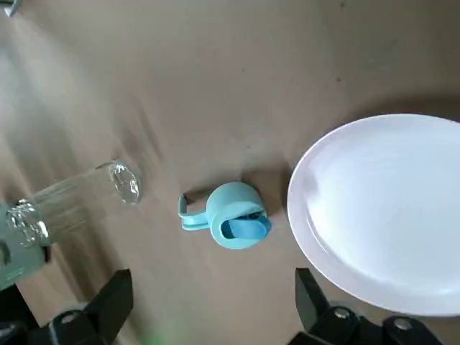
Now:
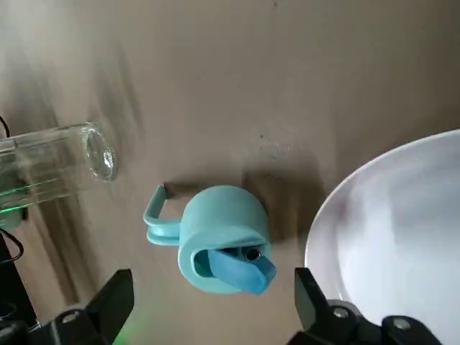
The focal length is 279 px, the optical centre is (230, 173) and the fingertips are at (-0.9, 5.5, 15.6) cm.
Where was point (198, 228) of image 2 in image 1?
[218, 209]
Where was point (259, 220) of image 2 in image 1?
[256, 198]
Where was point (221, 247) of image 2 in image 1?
[236, 216]
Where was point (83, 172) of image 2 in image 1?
[112, 201]
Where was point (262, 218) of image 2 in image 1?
[257, 197]
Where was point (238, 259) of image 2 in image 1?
[247, 220]
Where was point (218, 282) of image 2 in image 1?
[239, 240]
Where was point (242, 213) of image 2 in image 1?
[244, 195]
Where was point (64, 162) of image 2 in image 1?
[94, 197]
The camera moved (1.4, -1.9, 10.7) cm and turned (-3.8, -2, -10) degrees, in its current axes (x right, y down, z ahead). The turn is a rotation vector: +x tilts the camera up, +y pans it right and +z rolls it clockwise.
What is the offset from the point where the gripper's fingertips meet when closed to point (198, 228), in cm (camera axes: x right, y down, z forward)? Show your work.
Same point in image 1: (218, 209)
Lens distortion: small
With the camera's turn undone = (218, 209) rotated by (3.8, 2, 10) degrees = (223, 189)
Disparity in y = 189 - 228 = -39 px
Pixels from centre = 189 - 173 = 16 px
Depth = (focal length * move down - pixels from centre * move ahead) / disparity = (279 * (-1.9) - 16 * 10.7) / (-39) = (-530.1 - 171.2) / (-39) = -701.3 / (-39) = 18.0 cm
Right of the camera = (x - centre x) * depth / focal length = (198 - 230) * 18.0 / 279 = -2.1 cm
Down from the camera = (y - centre y) * depth / focal length = (228 - 173) * 18.0 / 279 = 3.5 cm
Offset = (right, down, depth) - fingertips = (-2.1, 3.5, 18.0) - (-0.9, 5.5, 15.6) = (-1.2, -2.0, 2.4) cm
Between the fingers? no
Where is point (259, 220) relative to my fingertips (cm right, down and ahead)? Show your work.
Same point in image 1: (256, 198)
Lens distortion: small
With the camera's turn undone = (256, 198) rotated by (3.8, 2, 10) degrees = (263, 185)
Disparity in y = 185 - 220 = -35 px
Pixels from centre = 185 - 173 = 12 px
Depth = (focal length * move down - pixels from centre * move ahead) / disparity = (279 * (-1.9) - 12 * 10.7) / (-35) = (-530.1 - 128.4) / (-35) = -658.5 / (-35) = 18.8 cm
Right of the camera = (x - centre x) * depth / focal length = (259 - 230) * 18.8 / 279 = 2.0 cm
Down from the camera = (y - centre y) * depth / focal length = (220 - 173) * 18.8 / 279 = 3.2 cm
Offset = (right, down, depth) - fingertips = (2.0, 3.2, 18.8) - (-0.9, 5.5, 15.6) = (2.9, -2.3, 3.2) cm
Between the fingers? no
